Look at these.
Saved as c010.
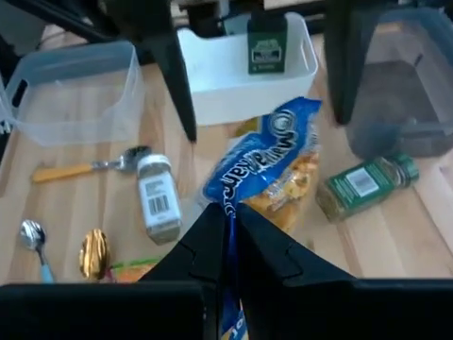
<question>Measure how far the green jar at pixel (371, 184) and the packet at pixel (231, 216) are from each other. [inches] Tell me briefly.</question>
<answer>11.8 in</answer>
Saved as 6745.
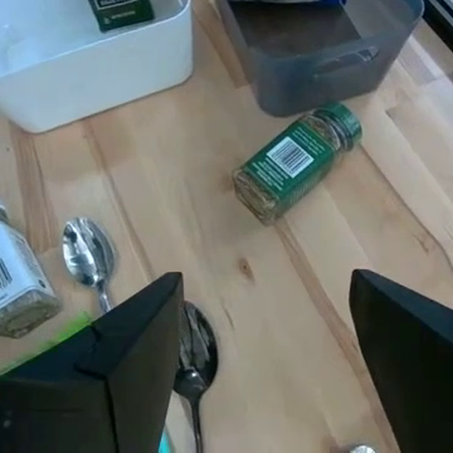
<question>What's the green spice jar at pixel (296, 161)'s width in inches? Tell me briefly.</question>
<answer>Something like 1.9 in.</answer>
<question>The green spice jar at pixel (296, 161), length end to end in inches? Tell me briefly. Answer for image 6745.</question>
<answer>About 4.4 in.</answer>
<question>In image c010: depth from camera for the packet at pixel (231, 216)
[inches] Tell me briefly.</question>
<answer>3.8 in.</answer>
